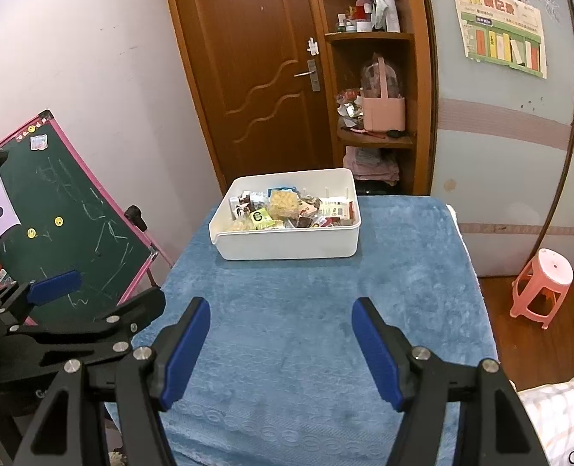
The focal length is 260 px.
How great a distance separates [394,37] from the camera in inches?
24.67

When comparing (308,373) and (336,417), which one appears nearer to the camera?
(336,417)

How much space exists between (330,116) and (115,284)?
138.2 cm

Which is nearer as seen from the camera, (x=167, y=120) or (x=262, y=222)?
(x=262, y=222)

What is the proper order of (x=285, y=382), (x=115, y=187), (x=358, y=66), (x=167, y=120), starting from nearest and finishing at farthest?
1. (x=285, y=382)
2. (x=115, y=187)
3. (x=358, y=66)
4. (x=167, y=120)

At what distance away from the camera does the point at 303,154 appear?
5.350 feet

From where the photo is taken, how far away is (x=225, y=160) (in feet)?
5.84

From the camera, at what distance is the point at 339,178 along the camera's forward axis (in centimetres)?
66.7

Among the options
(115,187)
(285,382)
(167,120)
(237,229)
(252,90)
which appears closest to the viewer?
(285,382)

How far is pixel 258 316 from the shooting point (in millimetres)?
450

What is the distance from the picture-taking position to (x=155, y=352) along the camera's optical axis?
3.03 inches

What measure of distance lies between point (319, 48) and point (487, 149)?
0.99 meters

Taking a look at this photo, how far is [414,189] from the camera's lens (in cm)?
91.3

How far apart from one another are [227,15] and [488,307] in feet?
7.06

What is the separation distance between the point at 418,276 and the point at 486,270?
3.434 ft

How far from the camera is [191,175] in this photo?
1561mm

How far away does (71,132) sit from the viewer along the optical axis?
71.6 centimetres

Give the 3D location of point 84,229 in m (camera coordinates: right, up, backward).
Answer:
(-0.642, 0.011, -0.643)

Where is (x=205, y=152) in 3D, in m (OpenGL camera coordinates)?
(-0.568, 0.563, -1.700)

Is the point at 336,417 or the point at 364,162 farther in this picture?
the point at 364,162

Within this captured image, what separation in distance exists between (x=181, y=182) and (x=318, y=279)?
4.161ft

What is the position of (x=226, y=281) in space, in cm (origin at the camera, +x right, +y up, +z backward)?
(-12.7, -10.2, -52.9)

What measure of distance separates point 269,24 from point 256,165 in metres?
0.96
